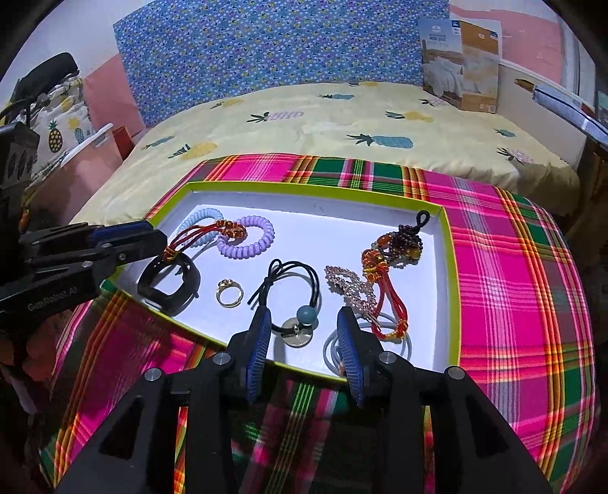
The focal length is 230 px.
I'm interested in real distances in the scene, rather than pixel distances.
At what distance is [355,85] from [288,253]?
125.7 cm

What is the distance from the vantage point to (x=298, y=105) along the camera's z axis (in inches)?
31.66

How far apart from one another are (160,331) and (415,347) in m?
0.19

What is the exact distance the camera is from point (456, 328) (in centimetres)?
11.0

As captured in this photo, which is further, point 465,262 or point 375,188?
point 375,188

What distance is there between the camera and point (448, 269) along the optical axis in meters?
0.14

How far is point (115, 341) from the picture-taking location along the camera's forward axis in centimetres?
15.2

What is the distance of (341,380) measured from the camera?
108mm

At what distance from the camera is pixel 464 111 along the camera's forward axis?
78.6 cm

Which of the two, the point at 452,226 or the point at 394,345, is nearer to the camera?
the point at 394,345

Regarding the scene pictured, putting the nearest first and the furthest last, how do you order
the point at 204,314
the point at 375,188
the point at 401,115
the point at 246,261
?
the point at 204,314
the point at 246,261
the point at 375,188
the point at 401,115

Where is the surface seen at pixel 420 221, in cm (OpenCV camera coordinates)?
(9.0, -2.6, 16.2)

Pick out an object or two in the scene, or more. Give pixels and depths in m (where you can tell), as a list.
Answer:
- gold ring [228, 293]
- black ring [169, 283]
- white tray [342, 224]: 0.212 m
- black hair tie [293, 289]

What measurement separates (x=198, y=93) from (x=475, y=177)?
1342 millimetres

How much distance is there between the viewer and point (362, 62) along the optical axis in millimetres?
942

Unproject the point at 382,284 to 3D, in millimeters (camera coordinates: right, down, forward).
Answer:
(58, 21, 162)

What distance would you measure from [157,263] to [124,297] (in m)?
0.06

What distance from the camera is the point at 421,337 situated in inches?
5.39
